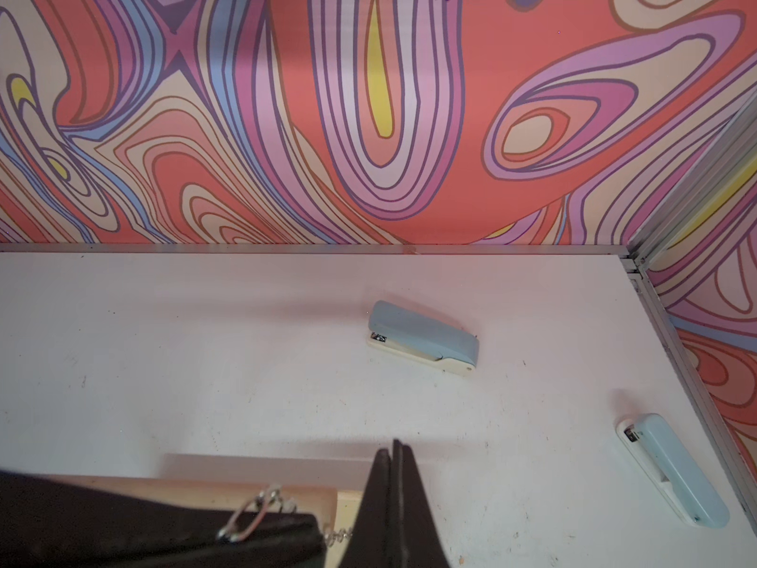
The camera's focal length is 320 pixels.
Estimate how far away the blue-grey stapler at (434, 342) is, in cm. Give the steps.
Physical span ≈ 14.4 cm
Opposite edges: (369, 320), (477, 357)
Span in the image = √((477 - 369)² + (357 - 320)²) = 114 px
Distance from the camera = focal length × physical span / span in the image = 320 × 14.4 / 114 = 40.4 cm
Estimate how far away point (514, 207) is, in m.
0.516
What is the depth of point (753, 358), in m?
0.404
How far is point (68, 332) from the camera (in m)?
0.462
